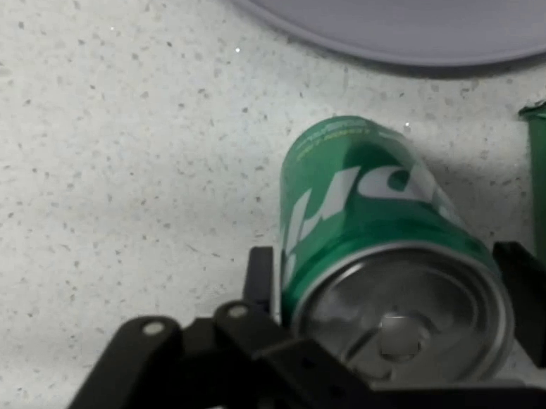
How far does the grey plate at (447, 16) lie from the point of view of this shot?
18.2 cm
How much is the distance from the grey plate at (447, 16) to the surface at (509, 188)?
8.0 cm
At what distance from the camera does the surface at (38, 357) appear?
25.5 cm
